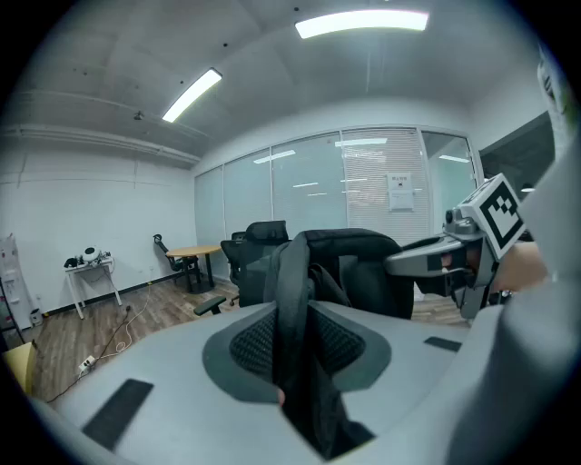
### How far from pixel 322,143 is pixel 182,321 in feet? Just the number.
9.4

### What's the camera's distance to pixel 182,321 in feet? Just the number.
4.0

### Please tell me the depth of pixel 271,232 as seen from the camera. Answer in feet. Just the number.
3.2

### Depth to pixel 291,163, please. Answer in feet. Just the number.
6.0

